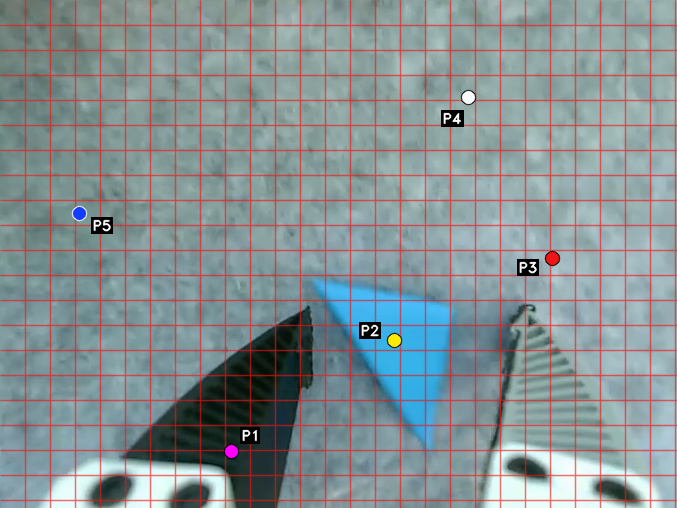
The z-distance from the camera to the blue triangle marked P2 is 11.2 centimetres.
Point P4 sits 12.2 centimetres from the camera.
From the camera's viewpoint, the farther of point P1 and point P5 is point P5.
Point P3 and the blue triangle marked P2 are 4.6 centimetres apart.
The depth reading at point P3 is 12.0 centimetres.
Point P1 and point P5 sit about 8.0 centimetres from each other.
